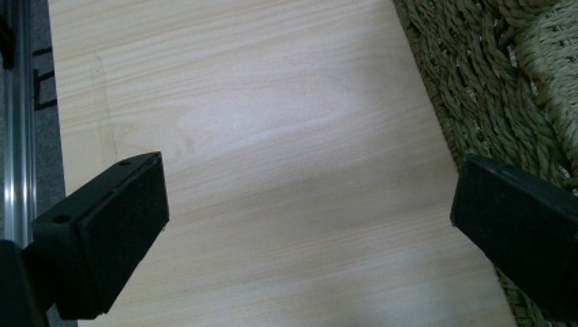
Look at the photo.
Query: How much distance separates the camera from the surface at 117,90? In inches, please.
Result: 7.6 in
Query: From the viewpoint of this shot, is the surface at 277,153 under 3 in away?
Result: no
Query: Is the surface at 394,26 located more distant from the camera compared to the surface at 415,309?
Result: yes
Query: Looking at this photo, what's the depth of the surface at 386,188? In inches, please.
Result: 6.6 in
Query: Find the distance between the surface at 128,138 and the camera. In inches, please.
Result: 7.3 in
Query: From the camera, how far is the surface at 79,206? In inches, please.
Result: 2.5 in
